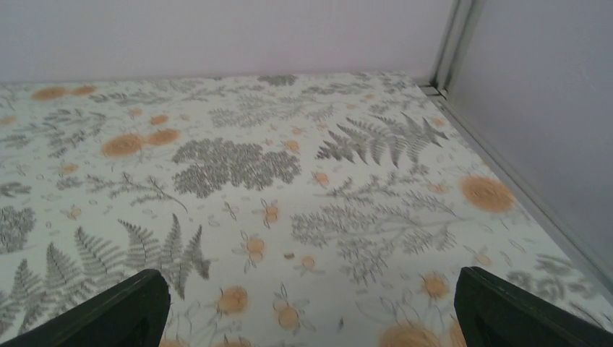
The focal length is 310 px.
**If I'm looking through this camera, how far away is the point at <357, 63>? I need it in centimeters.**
About 47.8 cm.

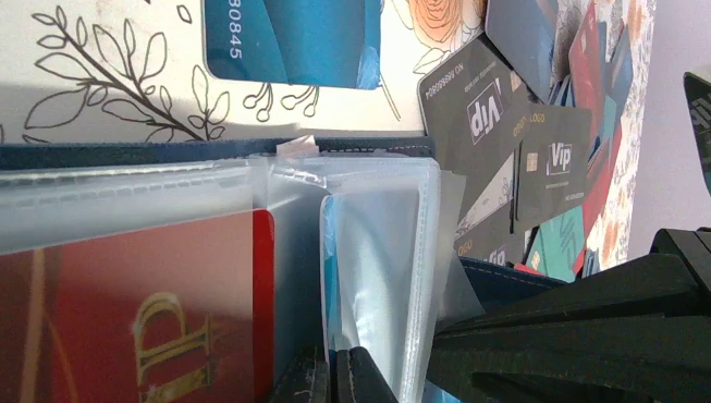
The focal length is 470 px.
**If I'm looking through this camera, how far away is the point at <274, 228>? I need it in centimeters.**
About 8.8 cm.

